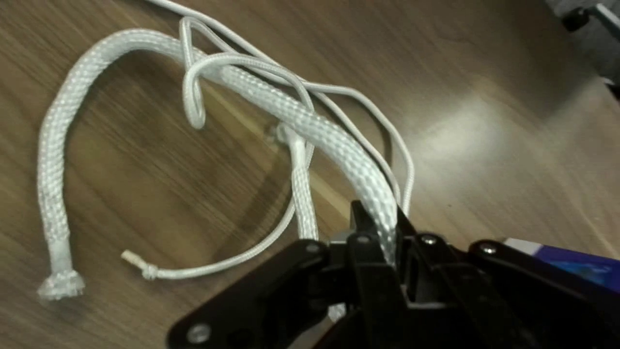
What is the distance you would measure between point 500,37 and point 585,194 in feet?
0.63

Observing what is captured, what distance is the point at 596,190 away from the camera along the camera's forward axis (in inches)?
15.02

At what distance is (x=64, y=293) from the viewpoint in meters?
0.25

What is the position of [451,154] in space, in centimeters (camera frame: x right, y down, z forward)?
(13.0, -2.0, 33.1)

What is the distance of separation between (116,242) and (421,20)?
1.016ft

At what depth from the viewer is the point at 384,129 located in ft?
1.02

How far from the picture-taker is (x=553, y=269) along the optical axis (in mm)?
110

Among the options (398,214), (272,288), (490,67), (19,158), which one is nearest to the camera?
(272,288)

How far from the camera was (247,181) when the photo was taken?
28.4cm

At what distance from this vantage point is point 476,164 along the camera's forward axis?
1.114 feet

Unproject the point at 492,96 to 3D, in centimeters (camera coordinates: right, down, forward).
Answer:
(17.2, -7.6, 33.9)

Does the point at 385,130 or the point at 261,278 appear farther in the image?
the point at 385,130

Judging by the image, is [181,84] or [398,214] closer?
[398,214]

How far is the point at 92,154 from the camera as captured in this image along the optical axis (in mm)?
254

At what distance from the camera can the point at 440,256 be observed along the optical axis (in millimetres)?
117

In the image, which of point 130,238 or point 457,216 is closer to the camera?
point 130,238

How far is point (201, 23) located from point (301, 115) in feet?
0.49

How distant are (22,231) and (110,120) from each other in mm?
95

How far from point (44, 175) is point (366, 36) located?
0.868ft

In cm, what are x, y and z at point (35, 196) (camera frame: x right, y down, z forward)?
(-19.0, 1.4, 24.5)

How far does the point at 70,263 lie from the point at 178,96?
0.14 metres

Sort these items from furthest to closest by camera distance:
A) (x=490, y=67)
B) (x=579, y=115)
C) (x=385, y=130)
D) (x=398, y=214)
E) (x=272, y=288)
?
1. (x=579, y=115)
2. (x=490, y=67)
3. (x=385, y=130)
4. (x=398, y=214)
5. (x=272, y=288)

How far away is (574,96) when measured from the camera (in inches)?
14.41
